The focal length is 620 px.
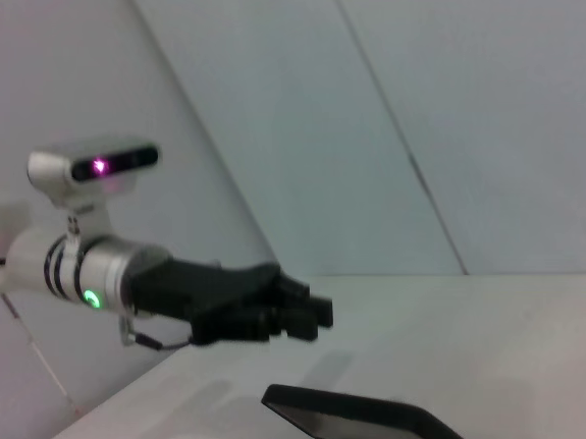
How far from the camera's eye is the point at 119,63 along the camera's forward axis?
89.0 centimetres

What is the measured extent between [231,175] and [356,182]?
251 millimetres

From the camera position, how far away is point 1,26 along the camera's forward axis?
2.626ft

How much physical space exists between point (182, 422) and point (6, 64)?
0.496 m

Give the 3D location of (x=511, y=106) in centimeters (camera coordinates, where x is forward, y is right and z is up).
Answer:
(60.2, 21.3, 11.1)

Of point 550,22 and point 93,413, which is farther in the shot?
point 93,413

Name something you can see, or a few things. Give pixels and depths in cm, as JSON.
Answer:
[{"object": "case lid", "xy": [374, 425], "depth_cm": 41.4}]

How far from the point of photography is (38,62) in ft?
2.703

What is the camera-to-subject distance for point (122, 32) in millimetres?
898

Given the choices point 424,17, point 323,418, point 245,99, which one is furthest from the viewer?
point 245,99

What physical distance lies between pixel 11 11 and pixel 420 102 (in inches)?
21.01

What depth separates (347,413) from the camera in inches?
17.11

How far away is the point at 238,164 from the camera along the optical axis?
3.090 feet

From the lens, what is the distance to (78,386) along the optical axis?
34.00 inches

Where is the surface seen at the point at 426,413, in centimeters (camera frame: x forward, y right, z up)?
(40.0, 8.7, -12.6)

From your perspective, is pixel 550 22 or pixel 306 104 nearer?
pixel 550 22

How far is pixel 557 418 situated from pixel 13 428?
26.55 inches

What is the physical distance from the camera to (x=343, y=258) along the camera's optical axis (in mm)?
890
